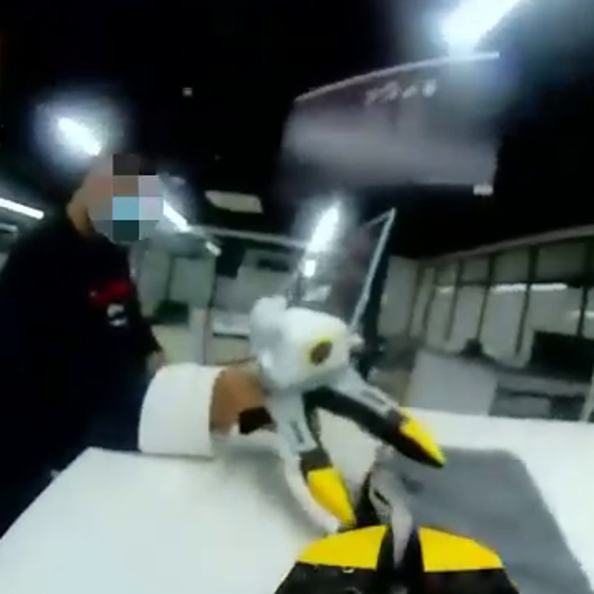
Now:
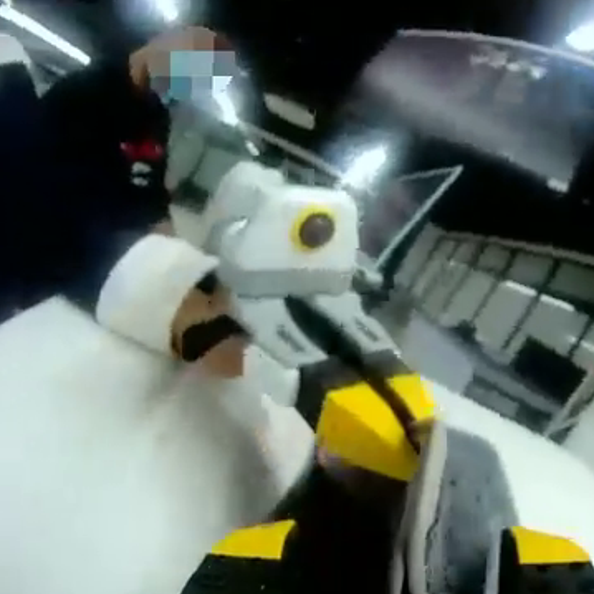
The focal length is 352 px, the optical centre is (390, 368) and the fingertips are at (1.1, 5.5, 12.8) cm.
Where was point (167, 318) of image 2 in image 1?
[203, 429]
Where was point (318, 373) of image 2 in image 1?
[320, 452]
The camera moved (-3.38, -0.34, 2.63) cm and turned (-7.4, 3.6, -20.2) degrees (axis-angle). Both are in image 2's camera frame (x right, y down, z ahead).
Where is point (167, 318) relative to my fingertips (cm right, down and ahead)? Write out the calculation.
In image 1: (203, 429)
Lens distortion: too large to triangulate
Estimated depth ≈ 23.2 cm
Right of the camera ≈ -17.3 cm
Down from the camera ≈ -3.9 cm
From the fingertips = (right, down, depth) - fingertips = (-17.3, -3.9, 23.2) - (1.1, 5.5, 12.8) = (-18.4, -9.4, 10.4) cm
Between the fingers? no
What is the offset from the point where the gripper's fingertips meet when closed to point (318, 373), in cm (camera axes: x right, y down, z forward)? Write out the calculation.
In image 1: (320, 452)
Lens distortion: too large to triangulate
Estimated depth ≈ 15.2 cm
Right of the camera = (x - centre x) * depth / focal length = (318 - 390) * 15.2 / 352 = -3.1 cm
Down from the camera = (y - centre y) * depth / focal length = (373 - 368) * 15.2 / 352 = 0.2 cm
From the fingertips = (right, down, depth) - fingertips = (-3.1, 0.2, 15.2) - (1.1, 5.5, 12.8) = (-4.2, -5.3, 2.4) cm
Between the fingers? no
